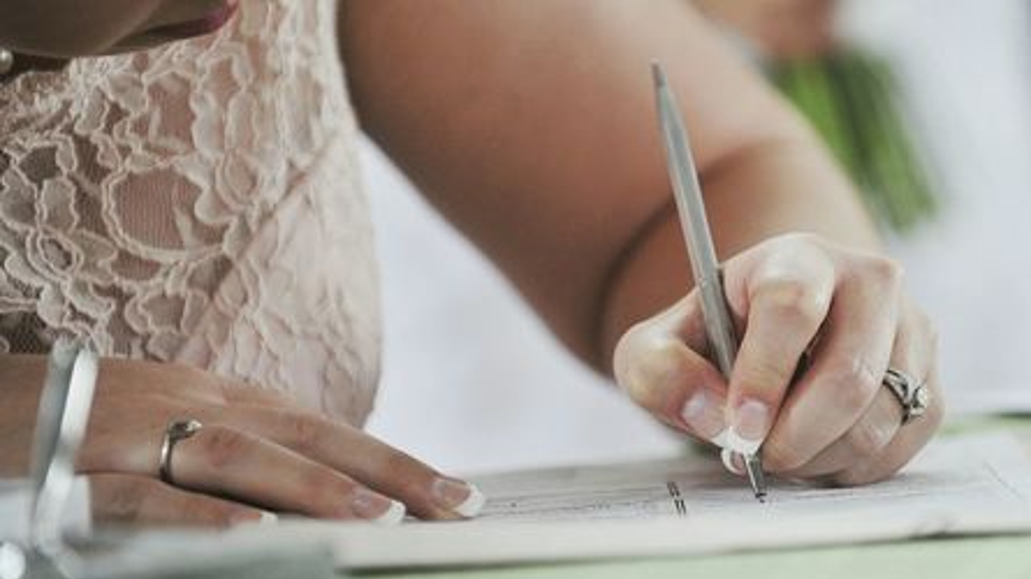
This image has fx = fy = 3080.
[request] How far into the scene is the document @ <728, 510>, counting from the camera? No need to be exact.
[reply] Around 92 centimeters.
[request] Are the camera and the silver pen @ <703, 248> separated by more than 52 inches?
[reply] Nope.
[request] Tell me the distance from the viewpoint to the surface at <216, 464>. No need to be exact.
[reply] Its depth is about 88 centimeters.
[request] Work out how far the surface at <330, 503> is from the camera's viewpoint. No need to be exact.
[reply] It's roughly 87 centimeters from the lens.
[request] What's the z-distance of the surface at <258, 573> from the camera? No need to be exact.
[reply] 72 centimeters.
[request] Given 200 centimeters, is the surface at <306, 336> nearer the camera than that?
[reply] Yep.
